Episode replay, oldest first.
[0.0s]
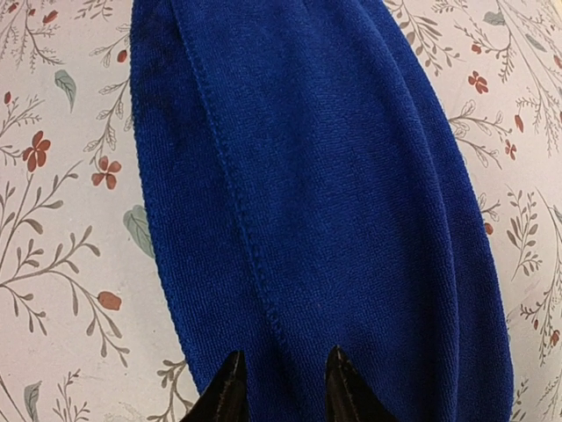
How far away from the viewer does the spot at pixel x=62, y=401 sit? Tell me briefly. Looks like 9.3 cm.
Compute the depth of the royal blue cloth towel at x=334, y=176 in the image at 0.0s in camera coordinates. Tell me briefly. Depth: 11.9 cm.
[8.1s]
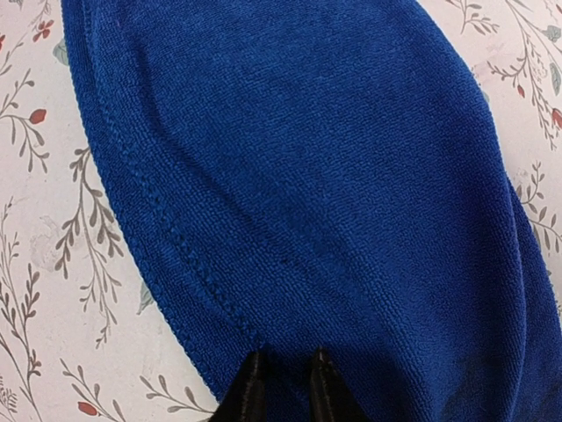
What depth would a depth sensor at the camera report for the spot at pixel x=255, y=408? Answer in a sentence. The depth is 6.2 cm.
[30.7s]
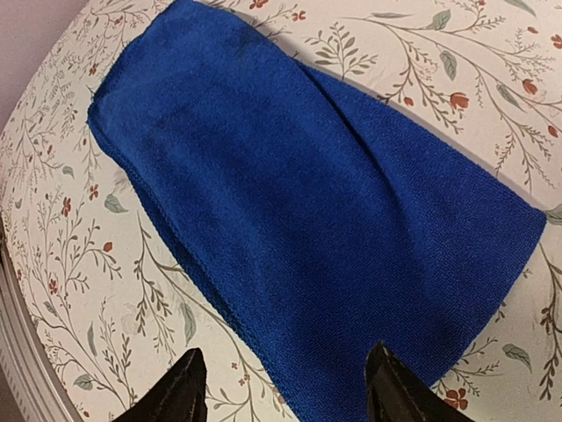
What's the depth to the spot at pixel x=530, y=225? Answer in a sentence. Its depth is about 10.7 cm.
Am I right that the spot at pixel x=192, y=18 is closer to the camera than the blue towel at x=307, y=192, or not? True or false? False
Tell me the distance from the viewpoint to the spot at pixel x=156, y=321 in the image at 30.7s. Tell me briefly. Looks like 17.3 cm.
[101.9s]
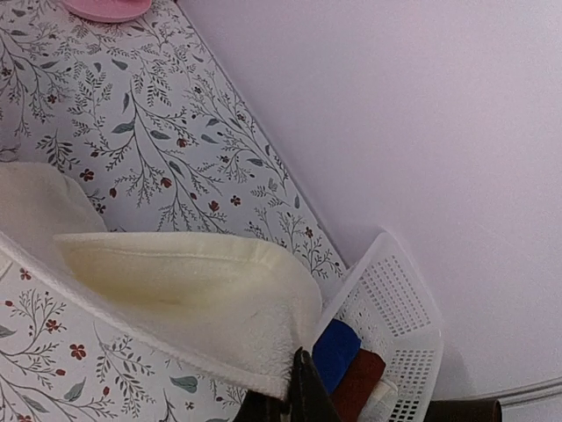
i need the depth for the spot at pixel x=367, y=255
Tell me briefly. Looks like 41.2 cm.
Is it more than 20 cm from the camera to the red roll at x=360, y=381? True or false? True
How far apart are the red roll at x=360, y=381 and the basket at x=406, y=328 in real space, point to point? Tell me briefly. Roughly 20.1 cm.
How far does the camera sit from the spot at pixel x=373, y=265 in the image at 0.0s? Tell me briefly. Approximately 11.5 cm.
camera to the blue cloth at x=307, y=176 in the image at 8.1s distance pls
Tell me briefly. Maybe 9.6 cm.
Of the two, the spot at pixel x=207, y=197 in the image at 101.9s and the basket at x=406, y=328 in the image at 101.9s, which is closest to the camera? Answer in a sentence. It's the spot at pixel x=207, y=197 in the image at 101.9s.
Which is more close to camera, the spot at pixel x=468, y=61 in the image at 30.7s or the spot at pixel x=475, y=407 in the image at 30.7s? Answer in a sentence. The spot at pixel x=475, y=407 in the image at 30.7s is closer.
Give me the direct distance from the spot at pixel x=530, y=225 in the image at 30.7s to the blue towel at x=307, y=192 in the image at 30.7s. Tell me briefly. Somewhere around 11.3 cm.
